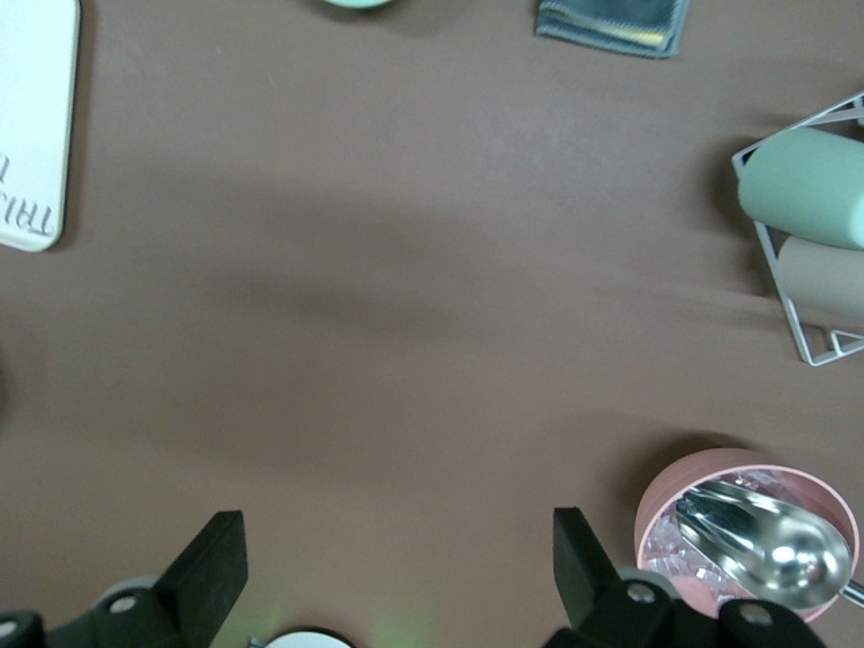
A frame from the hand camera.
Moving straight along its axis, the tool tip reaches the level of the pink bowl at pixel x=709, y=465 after 308 millimetres.
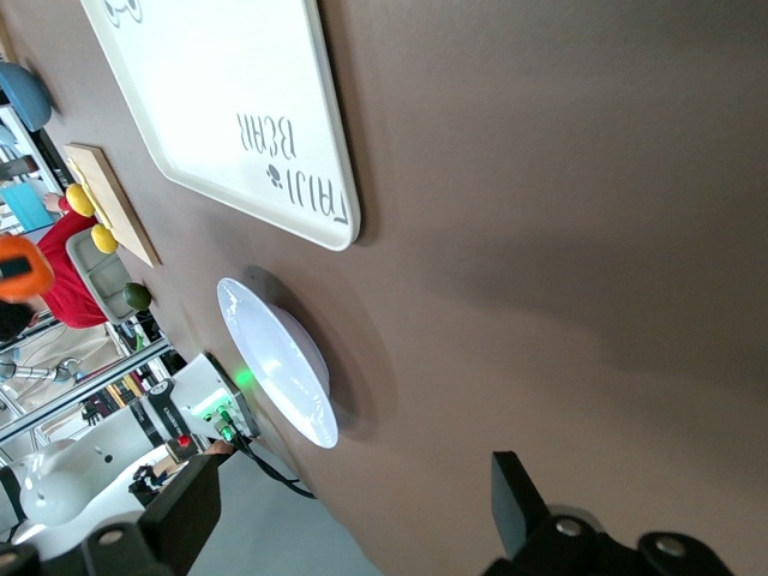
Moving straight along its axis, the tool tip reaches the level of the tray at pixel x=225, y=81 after 200 millimetres.
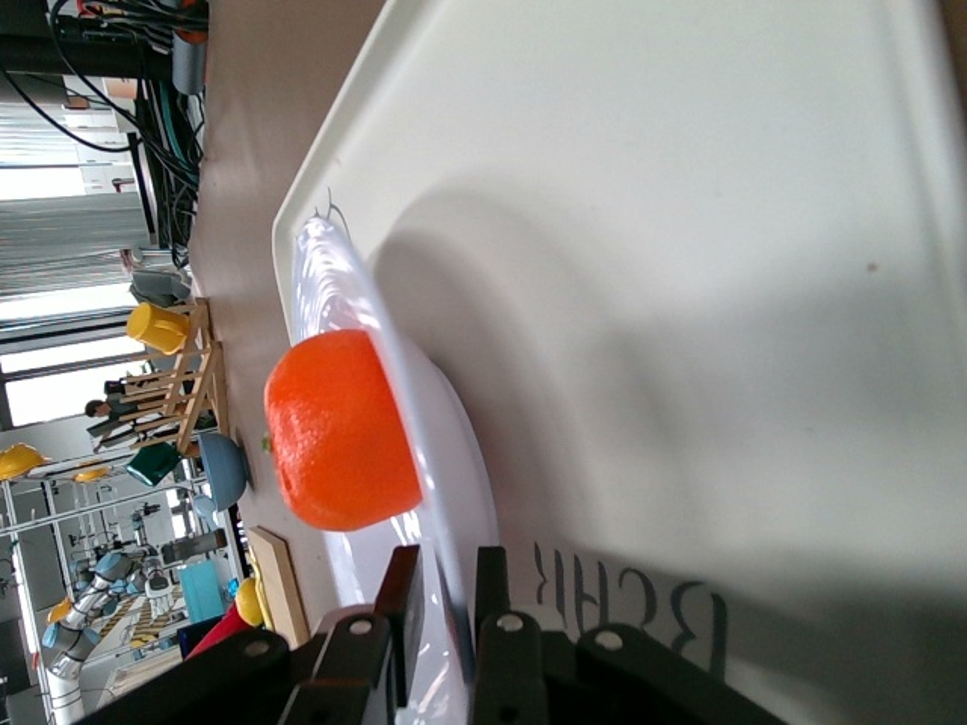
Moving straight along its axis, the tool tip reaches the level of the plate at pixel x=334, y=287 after 72 millimetres.
